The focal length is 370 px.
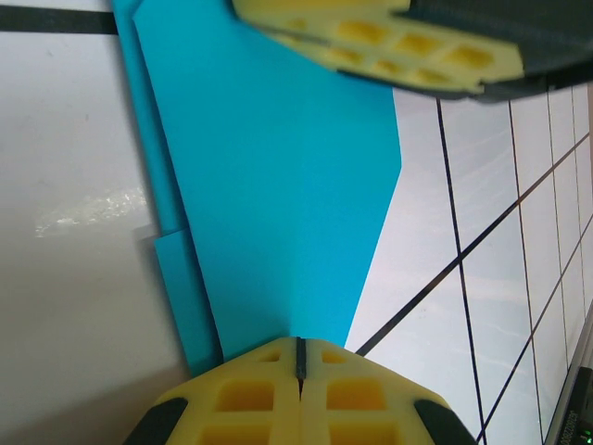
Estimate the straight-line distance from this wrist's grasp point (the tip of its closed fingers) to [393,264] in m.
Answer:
0.057

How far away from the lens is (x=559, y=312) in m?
0.323

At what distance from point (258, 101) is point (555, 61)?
0.207ft

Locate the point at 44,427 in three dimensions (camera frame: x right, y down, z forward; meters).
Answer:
(-0.042, 0.034, 0.061)

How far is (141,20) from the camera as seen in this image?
0.229 ft

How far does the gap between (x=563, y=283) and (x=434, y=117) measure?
27.7 cm

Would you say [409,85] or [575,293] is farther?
[575,293]

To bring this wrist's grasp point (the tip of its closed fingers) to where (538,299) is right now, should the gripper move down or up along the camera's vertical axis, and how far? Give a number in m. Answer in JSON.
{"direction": "down", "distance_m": 0.023}

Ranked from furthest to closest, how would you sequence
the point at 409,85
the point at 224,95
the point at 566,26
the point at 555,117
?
the point at 555,117, the point at 409,85, the point at 224,95, the point at 566,26

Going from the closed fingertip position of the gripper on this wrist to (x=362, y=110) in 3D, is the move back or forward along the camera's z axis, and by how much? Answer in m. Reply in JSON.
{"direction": "forward", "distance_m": 0.026}

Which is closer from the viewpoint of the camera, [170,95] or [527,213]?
[170,95]

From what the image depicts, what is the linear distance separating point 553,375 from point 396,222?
28.5 centimetres

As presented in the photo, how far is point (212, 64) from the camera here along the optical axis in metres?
0.082

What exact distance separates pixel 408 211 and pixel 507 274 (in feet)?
0.411

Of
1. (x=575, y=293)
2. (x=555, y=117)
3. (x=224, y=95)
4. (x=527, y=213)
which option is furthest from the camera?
(x=575, y=293)

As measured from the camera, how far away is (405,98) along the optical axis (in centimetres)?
14.0

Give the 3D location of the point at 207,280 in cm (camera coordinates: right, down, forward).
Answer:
(-1.9, 1.2, 8.1)

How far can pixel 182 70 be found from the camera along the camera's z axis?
0.077m

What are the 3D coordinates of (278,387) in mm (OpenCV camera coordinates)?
(-3, 31, 68)

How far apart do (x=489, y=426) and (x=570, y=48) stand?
0.211 m

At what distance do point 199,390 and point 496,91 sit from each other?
10.2 cm

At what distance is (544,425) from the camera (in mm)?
288

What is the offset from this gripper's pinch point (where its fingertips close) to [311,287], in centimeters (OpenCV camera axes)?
(0.3, -1.6, 1.0)

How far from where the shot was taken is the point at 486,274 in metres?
0.200

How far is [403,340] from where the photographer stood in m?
0.140

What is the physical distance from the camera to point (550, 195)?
29.9 centimetres

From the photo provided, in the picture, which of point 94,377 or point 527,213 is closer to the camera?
point 94,377
